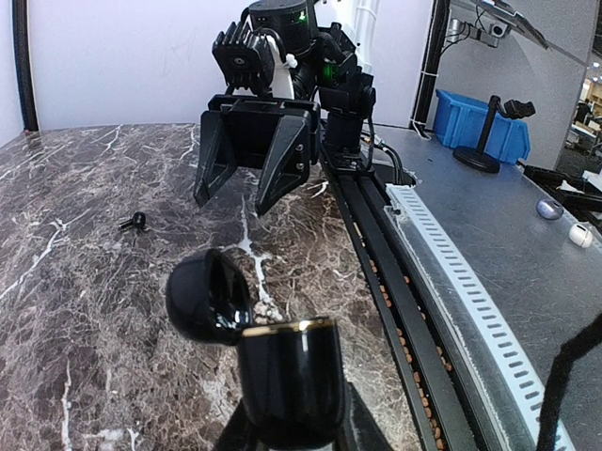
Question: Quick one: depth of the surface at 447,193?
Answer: 46.4 centimetres

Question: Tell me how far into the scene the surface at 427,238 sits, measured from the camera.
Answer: 35.5 centimetres

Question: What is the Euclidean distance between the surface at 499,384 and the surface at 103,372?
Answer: 29.3 centimetres

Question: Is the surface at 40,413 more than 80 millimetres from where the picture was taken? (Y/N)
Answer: Y

